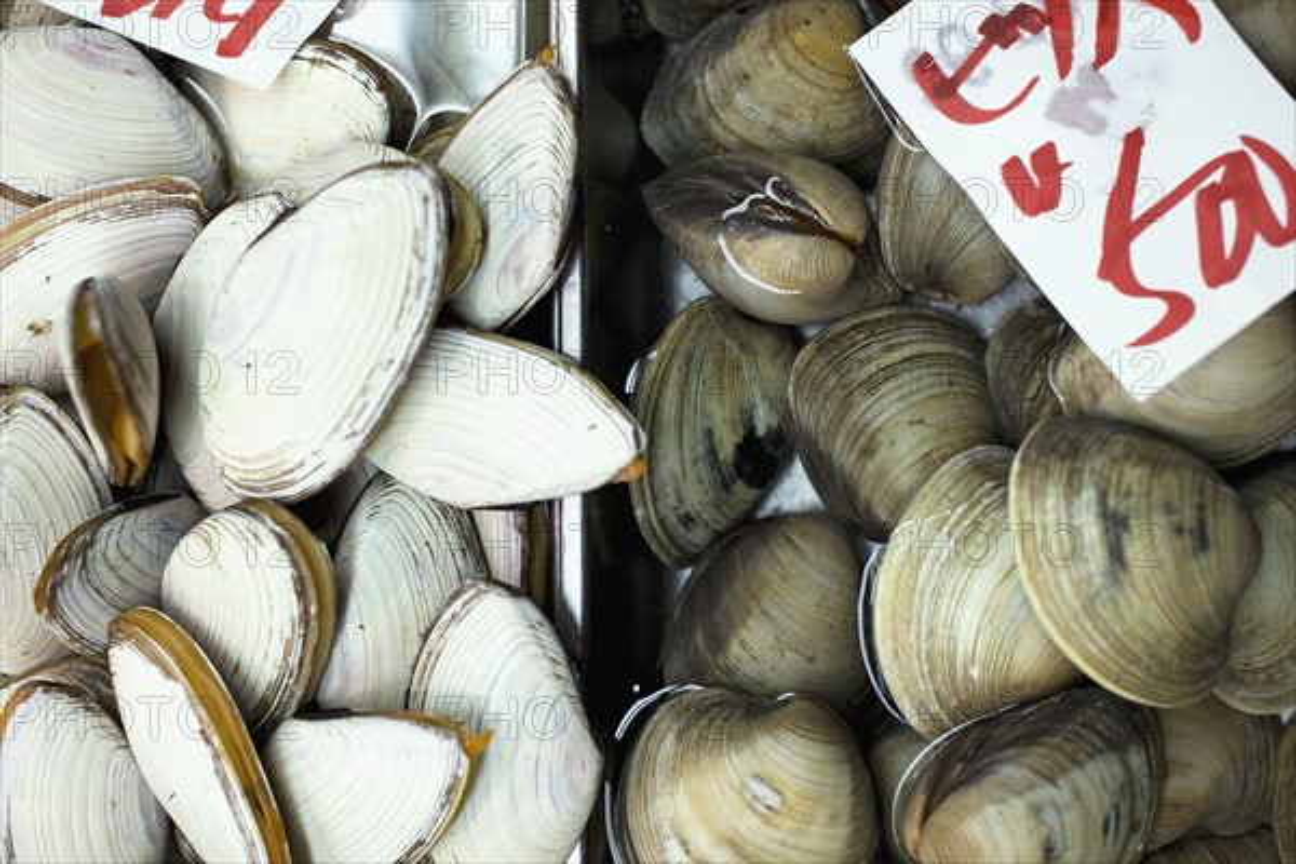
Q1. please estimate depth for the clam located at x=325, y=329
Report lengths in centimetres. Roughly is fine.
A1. 51 cm.

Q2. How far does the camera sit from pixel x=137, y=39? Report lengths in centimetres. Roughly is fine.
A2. 57 cm.

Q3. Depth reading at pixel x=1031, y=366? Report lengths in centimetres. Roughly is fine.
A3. 53 cm.

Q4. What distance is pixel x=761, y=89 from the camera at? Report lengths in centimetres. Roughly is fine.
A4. 58 cm.

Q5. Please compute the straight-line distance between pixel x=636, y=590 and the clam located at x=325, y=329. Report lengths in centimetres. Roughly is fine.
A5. 15 cm.

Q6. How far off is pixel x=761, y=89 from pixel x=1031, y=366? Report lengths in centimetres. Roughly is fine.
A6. 11 cm.

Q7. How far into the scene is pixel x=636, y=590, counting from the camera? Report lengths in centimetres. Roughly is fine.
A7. 61 cm.

